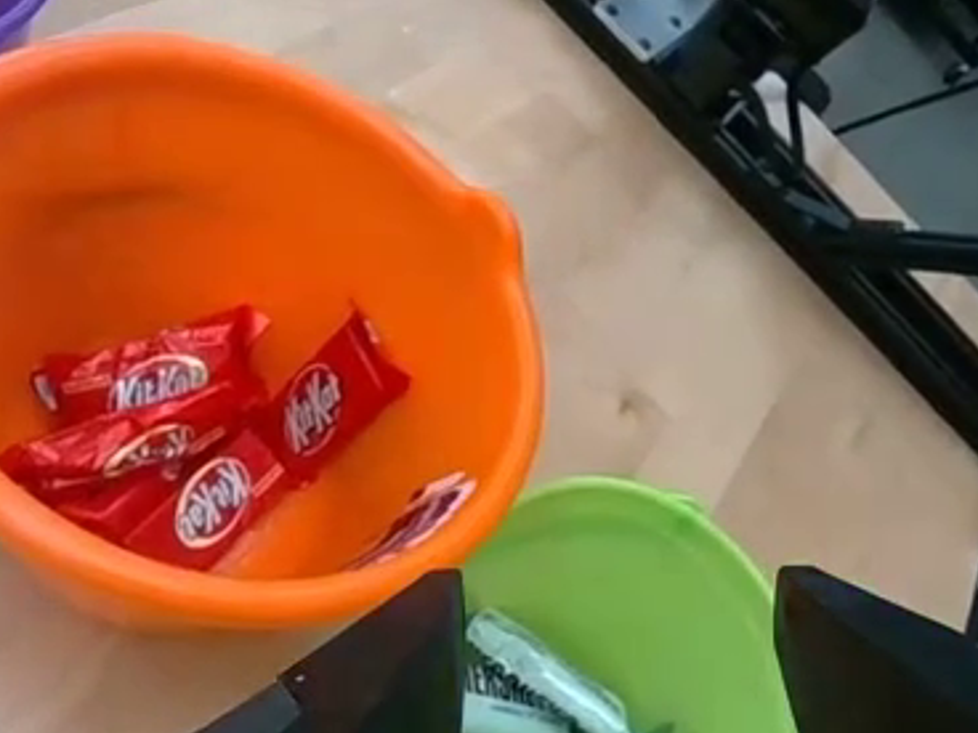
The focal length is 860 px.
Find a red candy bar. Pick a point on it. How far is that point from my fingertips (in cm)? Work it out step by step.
Where the fingertips would meet: pixel (615, 615), depth ≈ 11.0 cm
Red candy bar: pixel (344, 389), depth ≈ 31.1 cm
Forward = object depth − fingertip depth = 31.1 − 11.0 = 20.1 cm
Right of the fingertips ≈ -7.9 cm
Down from the fingertips ≈ -4.6 cm
Distance = √(forward² + right² + down²) = √(20.1² + (-7.9)² + (-4.6)²) = 22.1 cm
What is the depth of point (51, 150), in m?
0.234
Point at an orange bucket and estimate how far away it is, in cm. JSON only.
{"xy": [136, 181], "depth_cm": 26.6}
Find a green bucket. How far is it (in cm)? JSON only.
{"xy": [609, 564], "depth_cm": 31.6}
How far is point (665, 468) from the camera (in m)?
0.462
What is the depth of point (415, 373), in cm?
29.7
